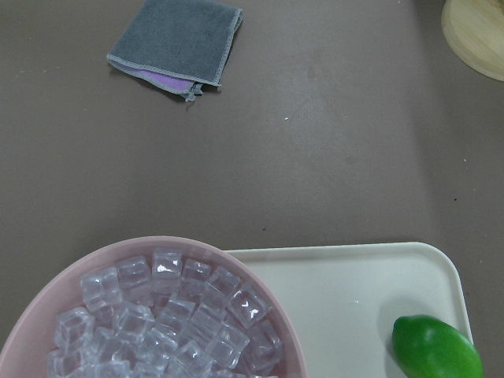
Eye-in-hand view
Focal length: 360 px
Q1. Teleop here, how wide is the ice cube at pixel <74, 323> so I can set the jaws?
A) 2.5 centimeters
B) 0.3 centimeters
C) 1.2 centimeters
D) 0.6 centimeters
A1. A

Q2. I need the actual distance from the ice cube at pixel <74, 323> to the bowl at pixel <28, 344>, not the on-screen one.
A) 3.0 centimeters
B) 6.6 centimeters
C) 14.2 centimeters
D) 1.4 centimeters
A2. A

